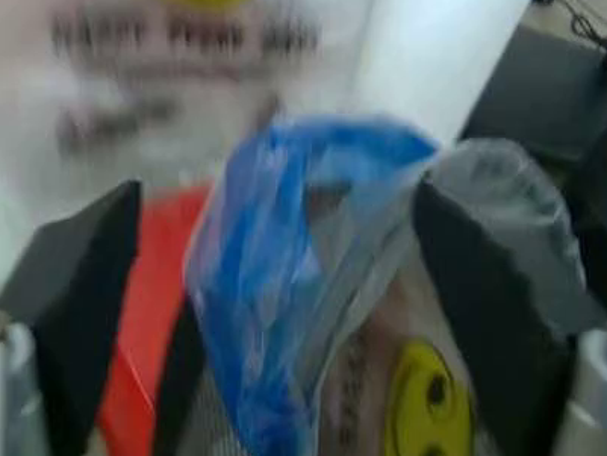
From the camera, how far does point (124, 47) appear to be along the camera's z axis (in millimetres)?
361

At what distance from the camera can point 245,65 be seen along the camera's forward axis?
1.369ft

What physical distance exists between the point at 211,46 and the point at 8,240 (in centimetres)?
25.2

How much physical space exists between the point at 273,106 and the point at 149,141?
0.382 ft

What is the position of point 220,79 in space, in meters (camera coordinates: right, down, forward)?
(-0.071, -0.095, 0.415)

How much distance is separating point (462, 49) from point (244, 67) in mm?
335

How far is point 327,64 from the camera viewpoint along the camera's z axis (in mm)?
455

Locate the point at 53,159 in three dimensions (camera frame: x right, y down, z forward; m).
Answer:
(-0.202, -0.041, 0.376)

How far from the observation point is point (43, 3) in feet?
1.029

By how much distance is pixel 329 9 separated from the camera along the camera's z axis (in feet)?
1.388

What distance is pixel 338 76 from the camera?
468 millimetres

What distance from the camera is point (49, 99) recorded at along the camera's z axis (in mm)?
350

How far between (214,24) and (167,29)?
0.038 m

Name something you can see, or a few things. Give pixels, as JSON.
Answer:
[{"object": "bag", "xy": [277, 287]}]

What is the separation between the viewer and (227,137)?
0.456 m
